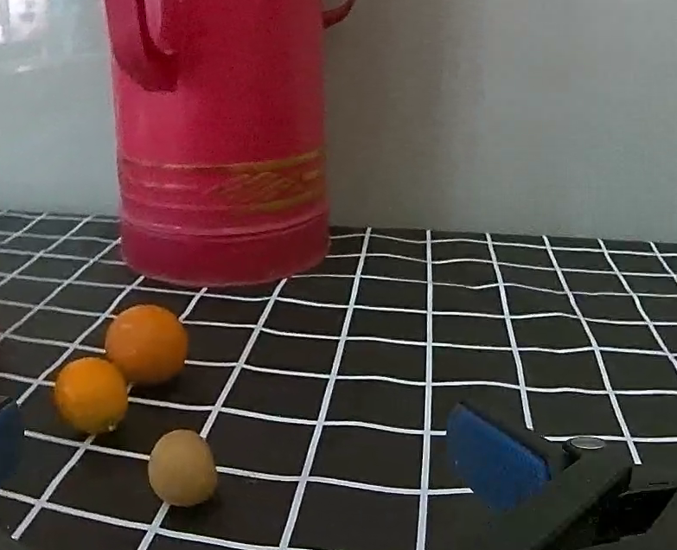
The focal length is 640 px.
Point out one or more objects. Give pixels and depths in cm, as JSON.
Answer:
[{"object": "tall red thermos", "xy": [220, 40], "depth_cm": 35.0}, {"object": "black checked cloth", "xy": [584, 342], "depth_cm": 34.4}, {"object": "small tan fruit", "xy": [182, 468], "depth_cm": 21.1}]

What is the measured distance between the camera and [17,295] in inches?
14.95

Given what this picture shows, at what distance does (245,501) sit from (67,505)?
67 millimetres

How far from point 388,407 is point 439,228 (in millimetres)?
260

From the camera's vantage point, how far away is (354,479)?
242mm

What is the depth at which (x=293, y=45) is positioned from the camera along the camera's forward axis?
0.376m

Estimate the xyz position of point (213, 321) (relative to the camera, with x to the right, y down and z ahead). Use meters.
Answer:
(-0.070, 0.026, 0.359)

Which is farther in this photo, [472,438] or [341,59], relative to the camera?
[341,59]

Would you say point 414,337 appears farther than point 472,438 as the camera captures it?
Yes

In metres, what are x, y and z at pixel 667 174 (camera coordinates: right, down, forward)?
(0.277, -0.079, 0.486)

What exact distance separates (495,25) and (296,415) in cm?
34.2

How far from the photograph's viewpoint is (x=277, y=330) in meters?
0.350

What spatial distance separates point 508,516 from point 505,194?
458 millimetres

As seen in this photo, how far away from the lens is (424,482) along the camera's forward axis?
24.2cm

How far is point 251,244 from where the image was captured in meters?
0.400

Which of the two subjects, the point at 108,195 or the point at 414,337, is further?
the point at 108,195

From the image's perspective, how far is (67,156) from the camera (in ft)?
1.762

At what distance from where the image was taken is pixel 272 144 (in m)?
0.389
